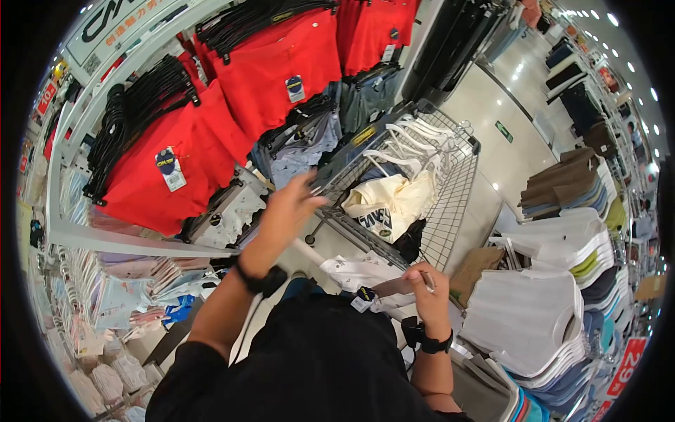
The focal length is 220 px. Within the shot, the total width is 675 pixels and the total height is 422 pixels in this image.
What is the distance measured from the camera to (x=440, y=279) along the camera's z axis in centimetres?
30.0

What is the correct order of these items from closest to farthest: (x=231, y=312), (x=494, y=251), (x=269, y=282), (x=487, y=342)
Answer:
(x=231, y=312) → (x=269, y=282) → (x=487, y=342) → (x=494, y=251)

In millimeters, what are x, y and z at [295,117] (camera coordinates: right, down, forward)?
(-149, -272, 583)

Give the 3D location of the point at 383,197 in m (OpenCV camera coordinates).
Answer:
(0.151, -0.050, 0.870)

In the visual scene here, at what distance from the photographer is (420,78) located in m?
1.39

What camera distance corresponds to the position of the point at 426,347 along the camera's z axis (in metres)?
0.32

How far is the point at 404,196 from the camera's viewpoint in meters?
0.92

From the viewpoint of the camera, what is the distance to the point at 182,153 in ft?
0.96

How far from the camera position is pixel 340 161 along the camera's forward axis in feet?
3.50

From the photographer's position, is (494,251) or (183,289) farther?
(494,251)

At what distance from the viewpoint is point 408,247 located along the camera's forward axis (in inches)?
33.84

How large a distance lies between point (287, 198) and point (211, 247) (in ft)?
1.86

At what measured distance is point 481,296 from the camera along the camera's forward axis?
948 millimetres

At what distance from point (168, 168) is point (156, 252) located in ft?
1.57

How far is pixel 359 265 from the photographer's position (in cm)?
50.2

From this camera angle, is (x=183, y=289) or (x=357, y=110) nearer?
(x=183, y=289)

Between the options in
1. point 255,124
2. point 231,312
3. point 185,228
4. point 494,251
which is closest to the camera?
point 231,312

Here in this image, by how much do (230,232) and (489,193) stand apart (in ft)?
6.23

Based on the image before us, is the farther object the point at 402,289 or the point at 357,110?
the point at 357,110

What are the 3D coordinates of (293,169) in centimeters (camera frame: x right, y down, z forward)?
(-19.4, -14.9, 77.0)

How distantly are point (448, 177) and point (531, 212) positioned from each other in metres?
0.98

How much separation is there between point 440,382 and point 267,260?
16.11 inches

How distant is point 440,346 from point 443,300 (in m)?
0.09
